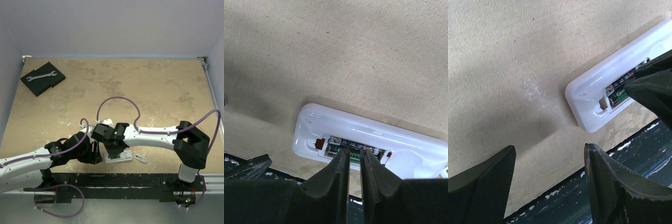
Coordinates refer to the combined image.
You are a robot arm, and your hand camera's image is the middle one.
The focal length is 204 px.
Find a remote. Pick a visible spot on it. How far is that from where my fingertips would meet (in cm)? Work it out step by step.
Where the fingertips would meet: at (355, 150), depth ≈ 14.8 cm
Remote: at (343, 123), depth ≈ 14.9 cm
Ahead = object depth - fingertip depth = 14.9 - 14.8 = 0.1 cm
Right of the fingertips ≈ -0.9 cm
Down from the fingertips ≈ -2.0 cm
Total distance = √(ahead² + right² + down²) = √(0.1² + (-0.9)² + (-2.0)²) = 2.2 cm
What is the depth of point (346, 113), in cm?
16.1
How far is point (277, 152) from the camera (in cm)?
18.9
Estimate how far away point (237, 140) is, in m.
0.182
